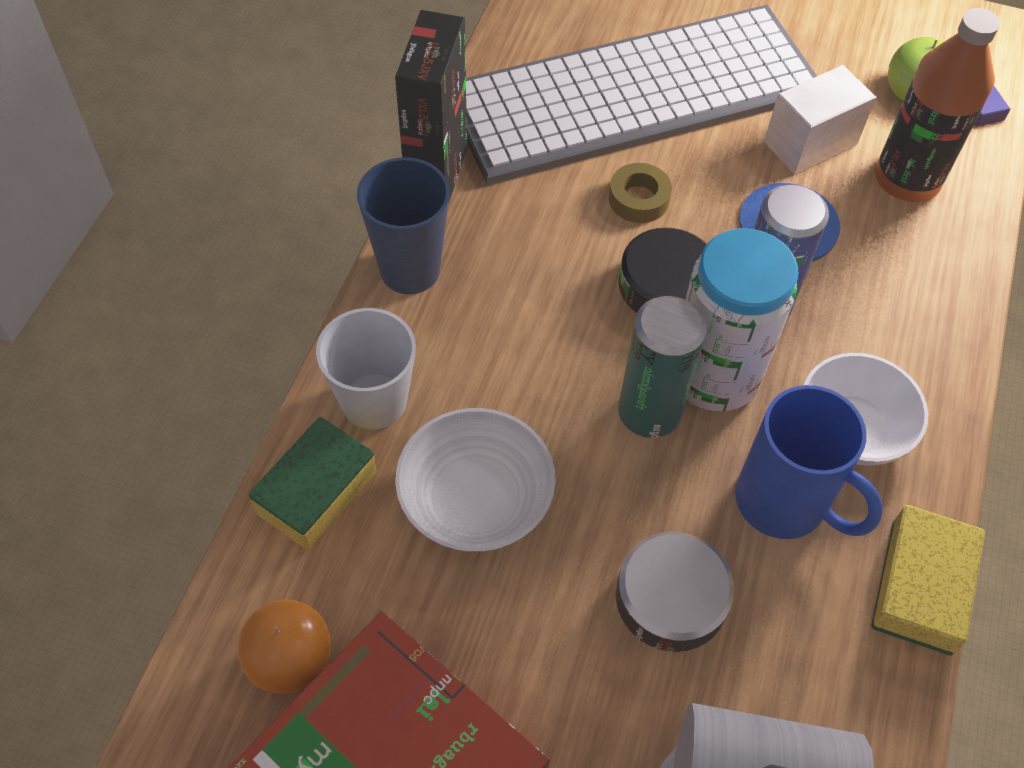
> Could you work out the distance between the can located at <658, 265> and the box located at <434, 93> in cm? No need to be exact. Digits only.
24
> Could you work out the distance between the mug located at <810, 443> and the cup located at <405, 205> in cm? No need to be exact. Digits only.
40
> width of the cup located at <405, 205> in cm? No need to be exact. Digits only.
7
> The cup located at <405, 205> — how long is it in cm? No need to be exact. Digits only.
12
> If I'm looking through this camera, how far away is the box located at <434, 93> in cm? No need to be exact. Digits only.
95
